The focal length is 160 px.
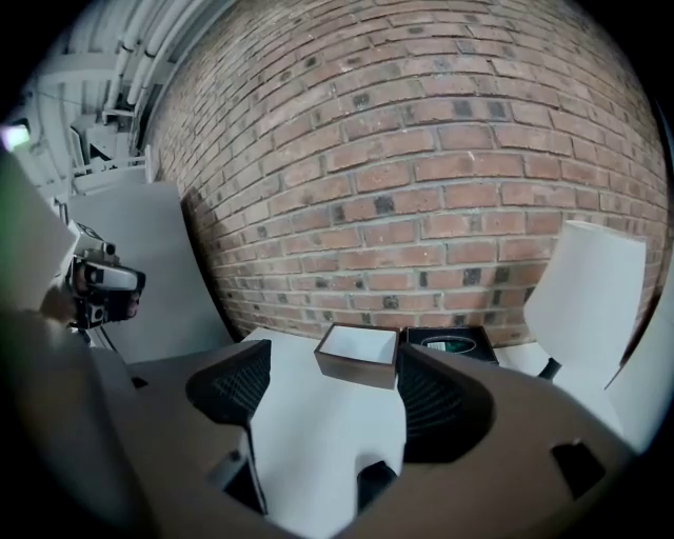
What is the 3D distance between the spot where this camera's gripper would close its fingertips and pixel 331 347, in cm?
32.9

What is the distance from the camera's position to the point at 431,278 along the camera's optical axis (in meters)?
0.335

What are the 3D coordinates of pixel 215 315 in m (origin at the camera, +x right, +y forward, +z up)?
(-0.613, 0.664, -0.248)

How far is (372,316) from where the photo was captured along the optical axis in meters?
0.430

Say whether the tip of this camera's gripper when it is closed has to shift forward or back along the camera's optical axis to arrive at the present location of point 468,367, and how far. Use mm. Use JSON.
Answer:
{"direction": "back", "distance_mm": 61}

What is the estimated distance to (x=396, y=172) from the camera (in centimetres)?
28.5

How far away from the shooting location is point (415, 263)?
1.107 feet

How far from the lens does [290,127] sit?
0.319 m

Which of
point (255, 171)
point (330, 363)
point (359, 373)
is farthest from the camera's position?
point (255, 171)

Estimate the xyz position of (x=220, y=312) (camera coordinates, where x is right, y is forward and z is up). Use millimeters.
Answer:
(-722, 833, -286)

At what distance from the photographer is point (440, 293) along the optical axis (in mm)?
337

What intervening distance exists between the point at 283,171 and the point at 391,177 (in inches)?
10.66

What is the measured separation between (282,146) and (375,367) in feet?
1.912

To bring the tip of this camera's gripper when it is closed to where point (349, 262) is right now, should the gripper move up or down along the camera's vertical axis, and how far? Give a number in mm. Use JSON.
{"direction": "up", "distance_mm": 61}

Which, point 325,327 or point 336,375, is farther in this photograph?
point 325,327

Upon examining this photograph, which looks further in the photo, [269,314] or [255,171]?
[269,314]

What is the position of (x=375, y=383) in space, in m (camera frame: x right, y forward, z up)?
(0.093, 0.332, -0.289)

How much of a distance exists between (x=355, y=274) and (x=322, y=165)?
27.6cm

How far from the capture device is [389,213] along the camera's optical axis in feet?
1.053

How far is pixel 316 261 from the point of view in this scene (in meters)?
0.433

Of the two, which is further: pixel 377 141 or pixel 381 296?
pixel 381 296

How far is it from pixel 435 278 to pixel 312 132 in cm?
44.8

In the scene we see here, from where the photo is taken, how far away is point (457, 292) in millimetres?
320

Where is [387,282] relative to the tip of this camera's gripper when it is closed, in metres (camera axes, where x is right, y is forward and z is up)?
(0.128, 0.273, 0.012)

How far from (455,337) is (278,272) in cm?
53.5

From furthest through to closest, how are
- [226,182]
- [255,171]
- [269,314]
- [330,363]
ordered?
[269,314], [226,182], [255,171], [330,363]

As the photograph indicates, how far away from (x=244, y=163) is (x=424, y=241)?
552mm
